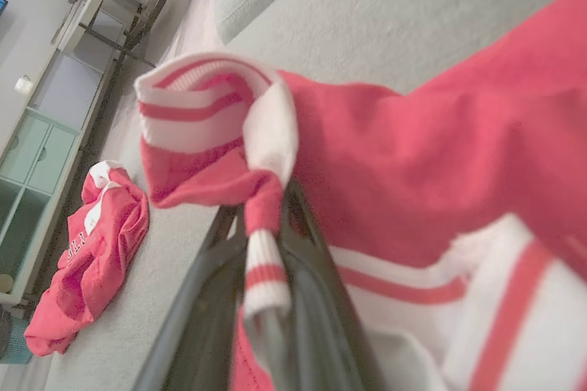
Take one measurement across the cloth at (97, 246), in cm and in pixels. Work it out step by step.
True span ≈ 21.9 cm
Opposite edges: (52, 352), (128, 176)
Apparent span = √((128 - 52)² + (352 - 176)²) = 192 px
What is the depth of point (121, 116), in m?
2.415
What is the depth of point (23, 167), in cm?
207.3
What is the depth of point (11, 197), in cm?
205.0
